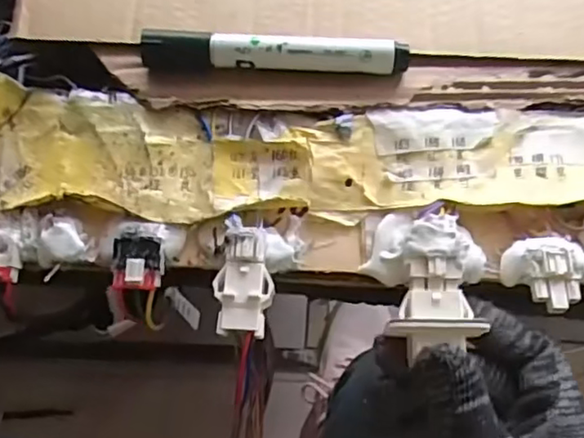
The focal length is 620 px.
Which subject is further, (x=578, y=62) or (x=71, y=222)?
(x=578, y=62)

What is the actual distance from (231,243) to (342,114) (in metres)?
0.087

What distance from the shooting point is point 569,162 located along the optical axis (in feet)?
0.983

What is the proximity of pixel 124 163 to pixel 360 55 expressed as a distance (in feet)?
0.417

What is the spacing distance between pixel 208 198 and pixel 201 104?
0.167 ft

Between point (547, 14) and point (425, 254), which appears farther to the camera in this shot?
point (547, 14)

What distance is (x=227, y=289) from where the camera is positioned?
0.877 feet

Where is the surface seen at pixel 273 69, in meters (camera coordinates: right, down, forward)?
(-0.009, -0.076, 0.312)

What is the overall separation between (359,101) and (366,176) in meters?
0.040

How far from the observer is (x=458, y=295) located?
269 mm

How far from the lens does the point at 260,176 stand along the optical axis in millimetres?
294

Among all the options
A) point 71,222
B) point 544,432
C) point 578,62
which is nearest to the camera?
point 544,432

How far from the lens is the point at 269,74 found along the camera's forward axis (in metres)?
0.312

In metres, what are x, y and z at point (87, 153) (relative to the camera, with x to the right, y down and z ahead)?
(-0.099, -0.032, 0.301)

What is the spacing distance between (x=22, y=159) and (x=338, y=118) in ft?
0.510

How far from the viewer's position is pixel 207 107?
1.012 feet

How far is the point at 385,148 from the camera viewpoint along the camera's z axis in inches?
11.93

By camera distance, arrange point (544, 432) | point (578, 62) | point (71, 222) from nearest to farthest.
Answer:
point (544, 432)
point (71, 222)
point (578, 62)

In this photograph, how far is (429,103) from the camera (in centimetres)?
31.0

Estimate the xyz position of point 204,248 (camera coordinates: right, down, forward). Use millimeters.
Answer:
(-41, 13, 288)

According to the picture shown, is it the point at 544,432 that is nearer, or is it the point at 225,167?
the point at 544,432

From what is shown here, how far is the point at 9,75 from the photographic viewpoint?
312 millimetres

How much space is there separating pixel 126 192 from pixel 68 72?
78 mm
